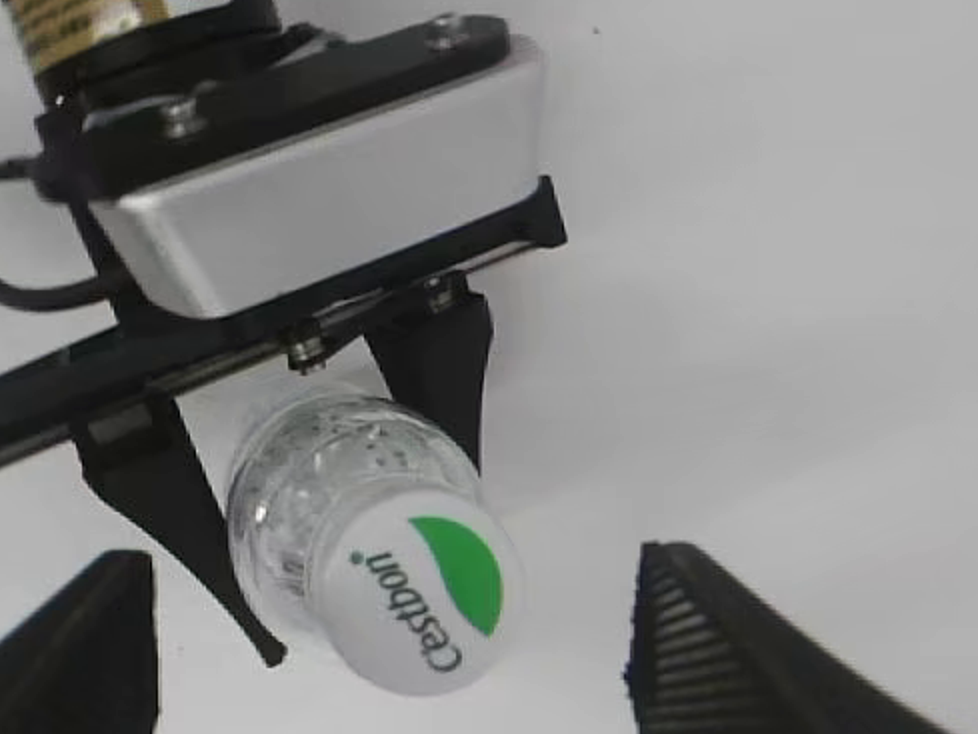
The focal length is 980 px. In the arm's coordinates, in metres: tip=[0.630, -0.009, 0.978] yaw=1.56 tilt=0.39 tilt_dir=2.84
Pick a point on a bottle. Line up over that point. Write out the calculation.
Bottle: pixel (371, 549)
Spot straight below the gripper: (386, 585)
Offset right in the picture ≈ -0.002 m
Offset up in the picture ≈ 0.005 m
Picture right, in the arm's axes = (cos(yaw), sin(yaw)) = (cos(1.56), sin(1.56)) = (0.011, 1.000)
Picture up, in the arm's axes = (-sin(yaw), cos(yaw)) = (-1.000, 0.011)
Move = offset right × picture right + offset up × picture up = -0.002 × (0.011, 1.000) + 0.005 × (-1.000, 0.011) = (-0.005, -0.002) m
Target = tip + move = (0.630, -0.009) + (-0.005, -0.002) = (0.625, -0.011) m
Distance to move = √((-0.005)² + (-0.002)²) = 0.005 m
Lined up already (within 0.02 m)? 0.005 < 0.02, so yes
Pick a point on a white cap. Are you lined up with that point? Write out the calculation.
White cap: pixel (415, 581)
Spot straight below the gripper: (386, 585)
Offset right in the picture ≈ 0.004 m
Offset up in the picture ≈ 0.000 m
Picture right, in the arm's axes = (cos(yaw), sin(yaw)) = (cos(1.56), sin(1.56)) = (0.011, 1.000)
Picture up, in the arm's axes = (-sin(yaw), cos(yaw)) = (-1.000, 0.011)
Move = offset right × picture right + offset up × picture up = 0.004 × (0.011, 1.000) + 0.000 × (-1.000, 0.011) = (0.000, 0.004) m
Target = tip + move = (0.630, -0.009) + (0.000, 0.004) = (0.630, -0.005) m
Distance to move = √(0.000² + 0.004²) = 0.004 m
Lined up (within 0.02 m)? 0.004 < 0.02, so yes
